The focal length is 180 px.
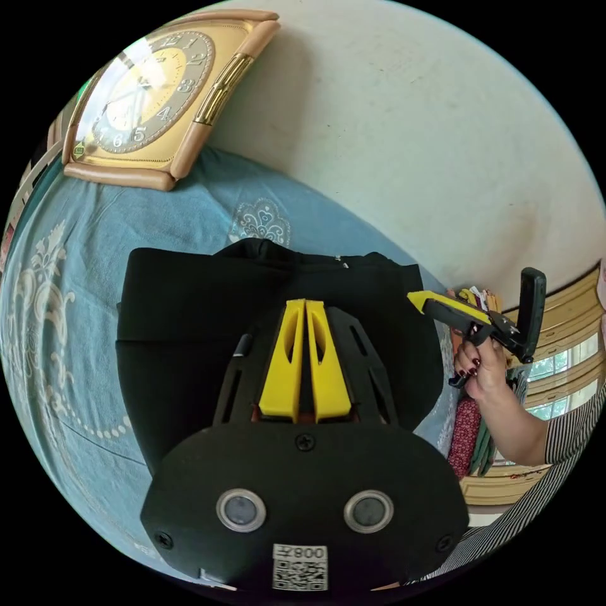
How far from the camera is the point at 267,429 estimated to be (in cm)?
5.1

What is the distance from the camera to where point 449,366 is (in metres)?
0.654

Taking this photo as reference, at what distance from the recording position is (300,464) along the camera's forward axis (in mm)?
42

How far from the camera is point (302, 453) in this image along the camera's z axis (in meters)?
0.044

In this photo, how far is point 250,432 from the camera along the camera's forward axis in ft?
0.162

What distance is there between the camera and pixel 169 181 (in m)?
0.254

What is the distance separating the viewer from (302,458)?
0.142 ft

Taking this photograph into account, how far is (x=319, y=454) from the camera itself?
4.4 centimetres

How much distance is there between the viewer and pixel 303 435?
0.163ft
